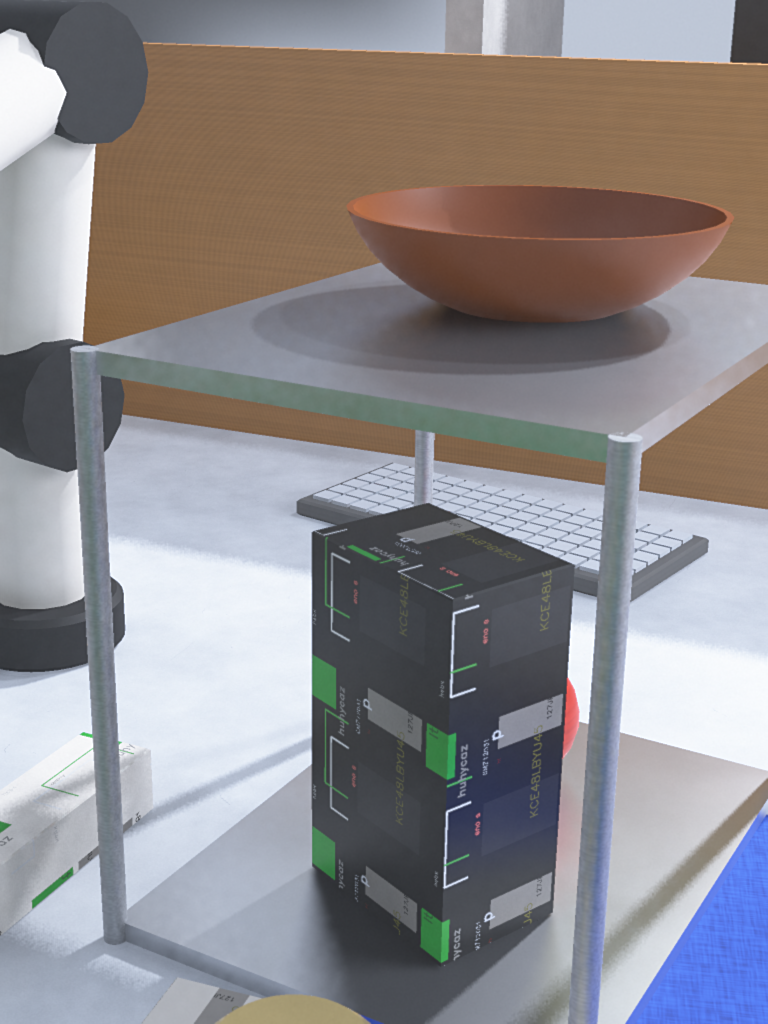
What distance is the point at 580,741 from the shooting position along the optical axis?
82.7cm

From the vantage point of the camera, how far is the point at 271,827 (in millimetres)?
738

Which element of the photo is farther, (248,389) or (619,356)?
(619,356)

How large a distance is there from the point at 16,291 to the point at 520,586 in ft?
1.362

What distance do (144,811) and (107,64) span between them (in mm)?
422

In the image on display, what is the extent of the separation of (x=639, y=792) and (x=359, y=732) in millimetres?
199

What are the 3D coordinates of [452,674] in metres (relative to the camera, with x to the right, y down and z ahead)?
(0.027, 0.065, 0.588)

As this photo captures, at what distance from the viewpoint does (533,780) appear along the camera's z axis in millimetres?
638

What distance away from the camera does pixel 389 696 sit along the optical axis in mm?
625

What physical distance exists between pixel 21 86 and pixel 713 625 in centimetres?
56.0

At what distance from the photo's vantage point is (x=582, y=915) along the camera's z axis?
52.9 cm

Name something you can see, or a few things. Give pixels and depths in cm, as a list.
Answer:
- box (438, 724): 60.0 cm

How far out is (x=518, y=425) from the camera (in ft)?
1.612

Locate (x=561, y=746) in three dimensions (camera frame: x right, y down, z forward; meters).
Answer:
(0.077, 0.102, 0.643)

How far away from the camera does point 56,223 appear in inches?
34.04

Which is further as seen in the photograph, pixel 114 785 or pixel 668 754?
pixel 668 754

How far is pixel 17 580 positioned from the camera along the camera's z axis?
3.024ft
